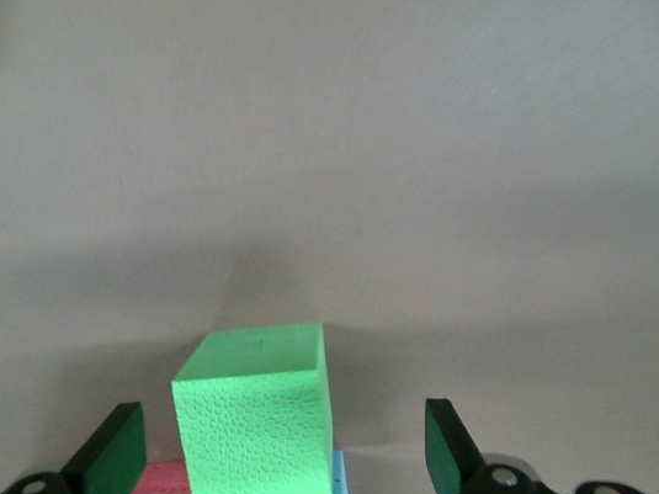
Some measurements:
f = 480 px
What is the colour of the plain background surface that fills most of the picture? Grey
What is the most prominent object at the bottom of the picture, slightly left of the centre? A green textured cube
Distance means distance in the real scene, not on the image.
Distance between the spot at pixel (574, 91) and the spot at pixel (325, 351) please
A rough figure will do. approx 179 mm
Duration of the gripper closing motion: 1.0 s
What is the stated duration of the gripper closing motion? The stated duration of the gripper closing motion is 1.0 s.
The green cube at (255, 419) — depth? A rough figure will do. About 182 mm from the camera.
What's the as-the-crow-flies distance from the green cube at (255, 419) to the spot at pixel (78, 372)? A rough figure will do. It comes to 130 mm.
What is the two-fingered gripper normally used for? It is normally used for grasping and holding objects.
